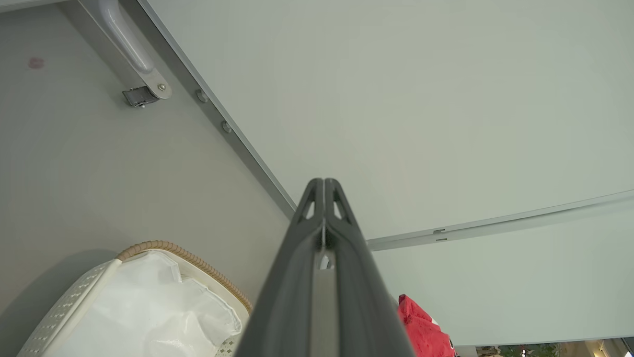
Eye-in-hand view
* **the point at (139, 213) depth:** 472 mm
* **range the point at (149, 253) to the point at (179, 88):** 452 mm
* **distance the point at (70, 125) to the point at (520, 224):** 1100 mm
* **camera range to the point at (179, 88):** 632 mm
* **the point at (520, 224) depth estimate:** 744 mm
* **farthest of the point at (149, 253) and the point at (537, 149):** the point at (537, 149)
